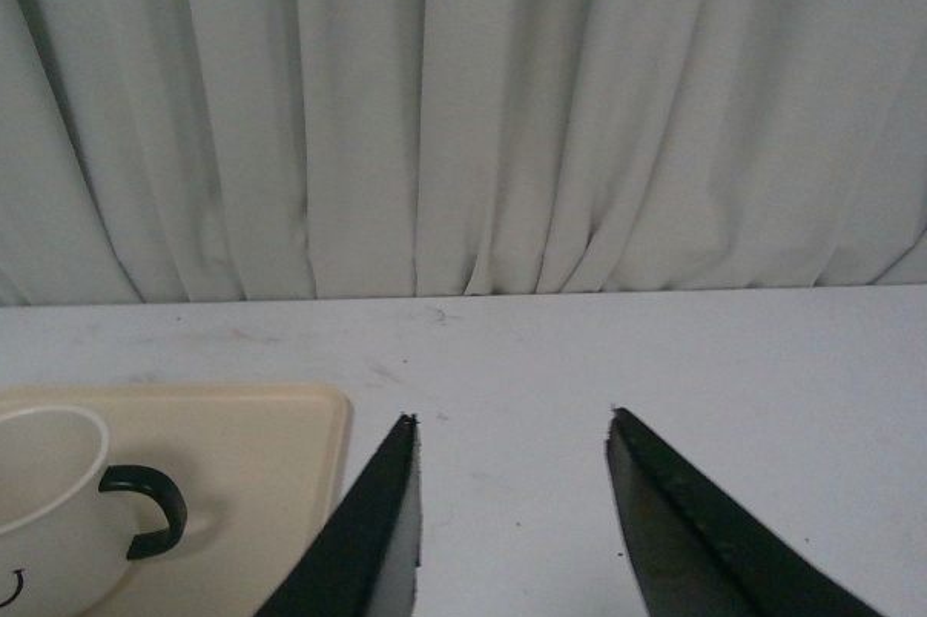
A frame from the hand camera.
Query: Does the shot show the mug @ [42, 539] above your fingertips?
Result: No.
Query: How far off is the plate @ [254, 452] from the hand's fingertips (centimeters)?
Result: 38.8 cm.
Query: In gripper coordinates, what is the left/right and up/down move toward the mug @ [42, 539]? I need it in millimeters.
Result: 200 mm left; 183 mm down.
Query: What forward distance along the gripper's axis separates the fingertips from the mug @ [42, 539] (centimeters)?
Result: 11.6 cm.
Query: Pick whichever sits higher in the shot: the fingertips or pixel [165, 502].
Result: The fingertips.
